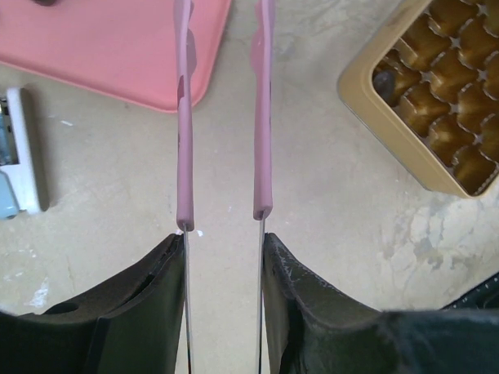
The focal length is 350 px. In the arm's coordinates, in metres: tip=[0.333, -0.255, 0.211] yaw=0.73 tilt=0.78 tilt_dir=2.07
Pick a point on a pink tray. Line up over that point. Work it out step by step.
Pink tray: pixel (94, 42)
Where the gripper would land: (188, 191)
Gap right in the image ≈ -0.080 m
Gap up in the image ≈ 0.131 m
Image right, in the arm's axes = (cos(yaw), sin(yaw)) = (cos(0.73), sin(0.73)) = (0.745, 0.667)
Image up, in the arm's axes = (-sin(yaw), cos(yaw)) = (-0.667, 0.745)
Move = gap right × image right + gap up × image up = -0.080 × (0.745, 0.667) + 0.131 × (-0.667, 0.745) = (-0.147, 0.044) m
Goal = tip + move = (0.333, -0.255) + (-0.147, 0.044) = (0.186, -0.211) m
Distance to move = √((-0.147)² + 0.044²) = 0.153 m
Lined up before the move (within 0.02 m)? 0.153 ≥ 0.02, so no
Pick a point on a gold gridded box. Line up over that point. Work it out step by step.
Gold gridded box: pixel (470, 49)
Where the gripper would land: (188, 191)
Gap right in the image ≈ 0.269 m
Gap up in the image ≈ 0.139 m
Image right, in the arm's axes = (cos(yaw), sin(yaw)) = (cos(0.73), sin(0.73)) = (0.745, 0.667)
Image up, in the arm's axes = (-sin(yaw), cos(yaw)) = (-0.667, 0.745)
Move = gap right × image right + gap up × image up = 0.269 × (0.745, 0.667) + 0.139 × (-0.667, 0.745) = (0.108, 0.283) m
Goal = tip + move = (0.333, -0.255) + (0.108, 0.283) = (0.441, 0.028) m
Distance to move = √(0.108² + 0.283²) = 0.303 m
Lined up before the move (within 0.02 m)? 0.303 ≥ 0.02, so no
